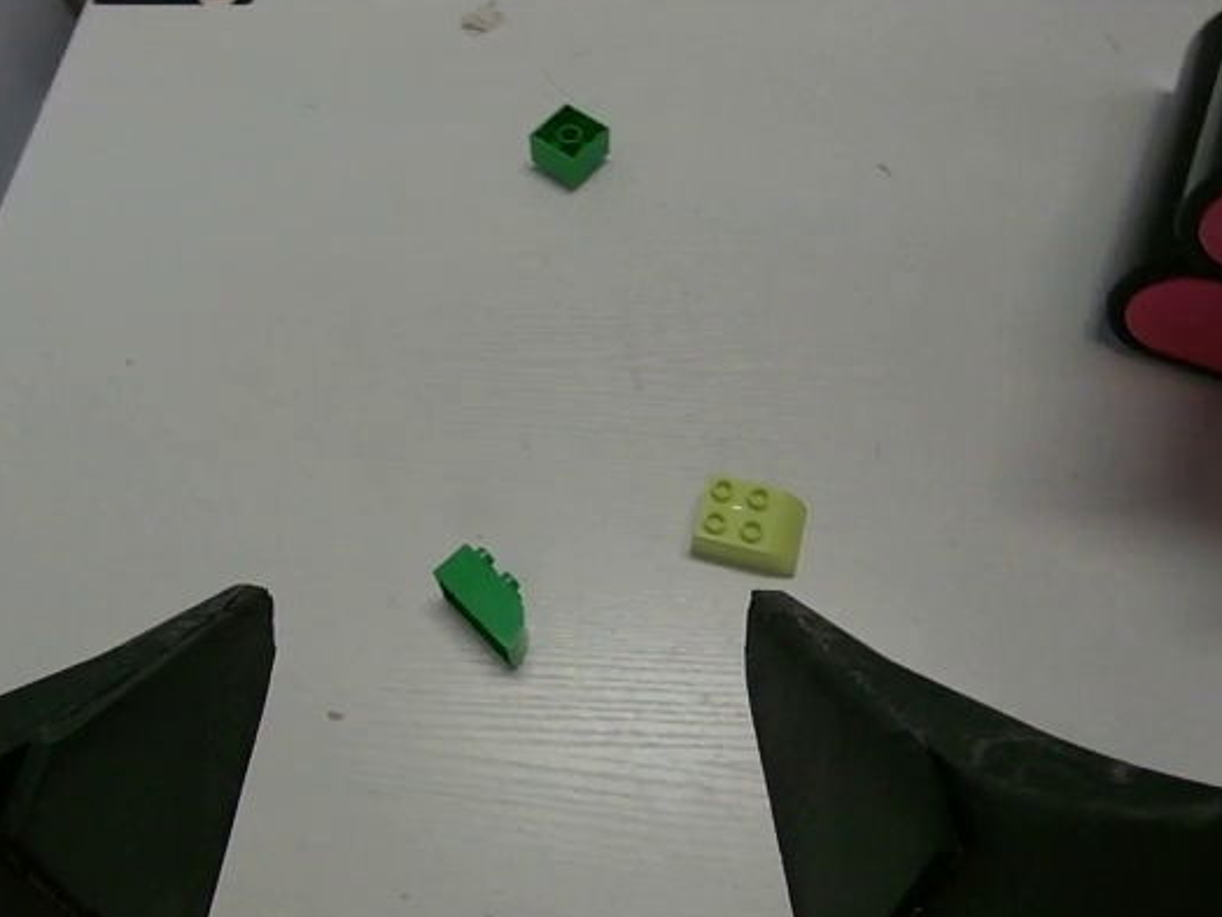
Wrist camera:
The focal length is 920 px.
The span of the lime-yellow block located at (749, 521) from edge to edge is 4.8 cm.
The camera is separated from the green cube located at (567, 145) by 49.8 cm.
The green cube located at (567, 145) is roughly 4.0 cm across.
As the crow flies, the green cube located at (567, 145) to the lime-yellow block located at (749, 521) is 23.9 cm.
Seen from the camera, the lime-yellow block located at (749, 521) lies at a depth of 39.7 cm.
